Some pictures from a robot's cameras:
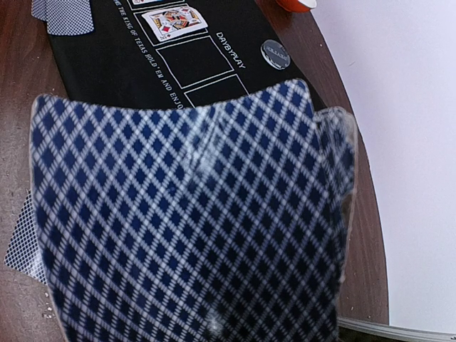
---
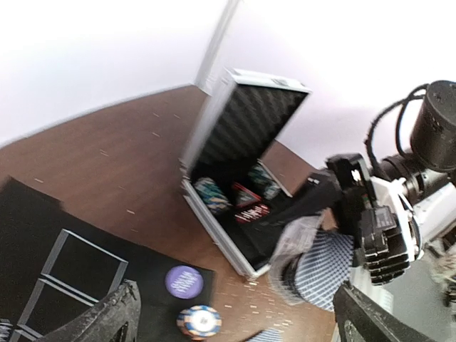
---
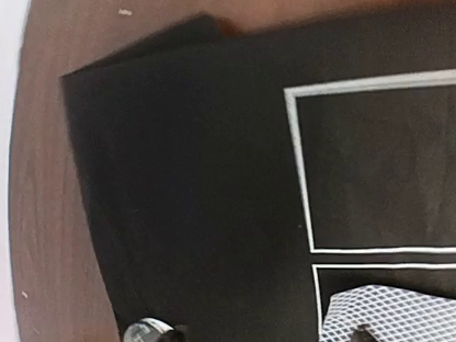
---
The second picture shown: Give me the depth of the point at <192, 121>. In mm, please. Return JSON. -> {"estimate_mm": 624}
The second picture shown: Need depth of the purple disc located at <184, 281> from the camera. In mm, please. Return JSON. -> {"estimate_mm": 305}
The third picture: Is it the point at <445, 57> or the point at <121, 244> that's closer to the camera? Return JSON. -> {"estimate": "point at <445, 57>"}
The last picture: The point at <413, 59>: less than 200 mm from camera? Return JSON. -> {"estimate": true}
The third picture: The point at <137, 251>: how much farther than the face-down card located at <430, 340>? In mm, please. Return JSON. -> {"estimate_mm": 75}
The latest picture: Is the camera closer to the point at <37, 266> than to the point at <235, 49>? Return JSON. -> {"estimate": false}
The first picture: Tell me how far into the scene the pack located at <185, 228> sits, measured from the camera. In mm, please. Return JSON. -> {"estimate_mm": 60}
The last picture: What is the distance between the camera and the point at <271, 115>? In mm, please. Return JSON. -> {"estimate_mm": 150}
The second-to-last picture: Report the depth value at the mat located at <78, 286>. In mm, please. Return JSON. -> {"estimate_mm": 241}
